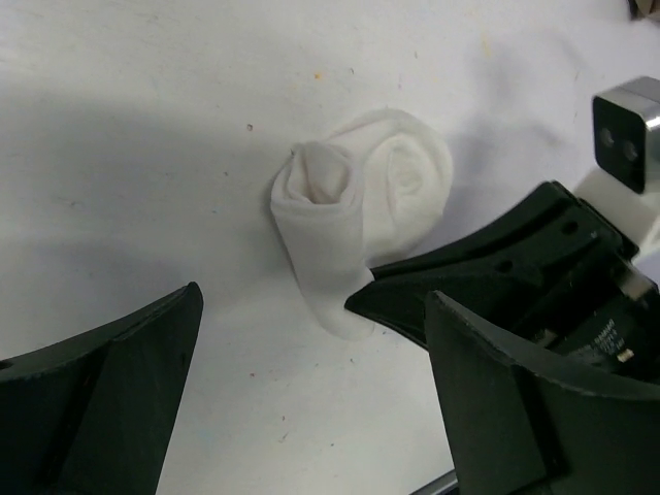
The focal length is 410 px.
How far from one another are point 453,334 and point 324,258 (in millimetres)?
94

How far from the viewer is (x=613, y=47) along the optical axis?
1.273 ft

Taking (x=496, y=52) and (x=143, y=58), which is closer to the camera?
(x=143, y=58)

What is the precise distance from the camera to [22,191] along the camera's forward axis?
0.13 meters

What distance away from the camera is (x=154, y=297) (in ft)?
0.56

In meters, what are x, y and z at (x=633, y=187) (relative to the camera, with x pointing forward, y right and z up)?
(0.187, 0.143, 0.029)

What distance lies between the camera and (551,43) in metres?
0.32

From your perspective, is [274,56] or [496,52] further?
[496,52]

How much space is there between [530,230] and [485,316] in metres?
0.05

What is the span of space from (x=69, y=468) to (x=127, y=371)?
0.076 ft

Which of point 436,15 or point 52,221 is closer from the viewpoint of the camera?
point 52,221

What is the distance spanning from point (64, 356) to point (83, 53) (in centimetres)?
10.5

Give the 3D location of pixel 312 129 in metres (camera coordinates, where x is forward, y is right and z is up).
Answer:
(0.198, -0.008, 0.059)

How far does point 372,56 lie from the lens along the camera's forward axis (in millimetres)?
209

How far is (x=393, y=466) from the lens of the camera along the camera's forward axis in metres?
0.34

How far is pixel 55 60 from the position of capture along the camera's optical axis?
12.9 cm

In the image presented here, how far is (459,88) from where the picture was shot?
26.0 cm
